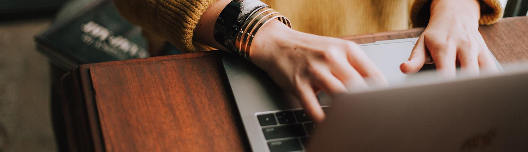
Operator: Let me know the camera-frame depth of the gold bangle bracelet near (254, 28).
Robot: Approx. 53.1 cm.
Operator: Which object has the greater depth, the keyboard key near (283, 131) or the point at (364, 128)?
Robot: The keyboard key near (283, 131).
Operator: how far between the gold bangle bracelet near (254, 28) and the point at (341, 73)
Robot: Approx. 11.3 cm.
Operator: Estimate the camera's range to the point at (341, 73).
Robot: Approx. 47.0 cm.
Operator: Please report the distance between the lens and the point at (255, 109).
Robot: Approx. 46.9 cm.
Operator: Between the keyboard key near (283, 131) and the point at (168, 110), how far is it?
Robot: Approx. 10.8 cm.
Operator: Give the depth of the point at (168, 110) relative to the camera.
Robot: Approx. 46.0 cm.
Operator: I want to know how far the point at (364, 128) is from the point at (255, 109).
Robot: Approx. 12.6 cm.
